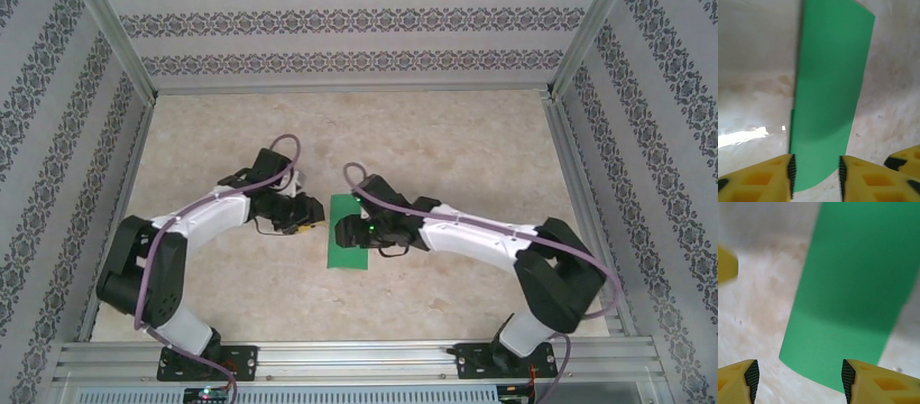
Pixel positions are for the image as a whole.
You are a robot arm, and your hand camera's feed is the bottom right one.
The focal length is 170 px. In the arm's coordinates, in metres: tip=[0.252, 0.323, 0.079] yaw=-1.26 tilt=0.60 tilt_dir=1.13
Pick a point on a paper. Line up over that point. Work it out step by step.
Paper: at (858, 290)
Going straight down, the gripper lands at: (834, 337)
Gap right in the picture: about 0.022 m
Gap up in the picture: about 0.045 m
Picture right, in the arm's axes = (cos(yaw), sin(yaw)) = (cos(-1.26), sin(-1.26)) = (0.306, -0.952)
Picture up, in the arm's axes = (-sin(yaw), cos(yaw)) = (0.952, 0.306)
Move = gap right * picture right + gap up * picture up = 0.022 * (0.306, -0.952) + 0.045 * (0.952, 0.306) = (0.050, -0.007) m
New position = tip + move = (0.252, 0.323) + (0.050, -0.007) = (0.302, 0.316) m
Distance to move = sqrt(0.050^2 + (-0.007)^2) = 0.050 m
Lined up to begin with (within 0.02 m)? 0.050 >= 0.02, so no
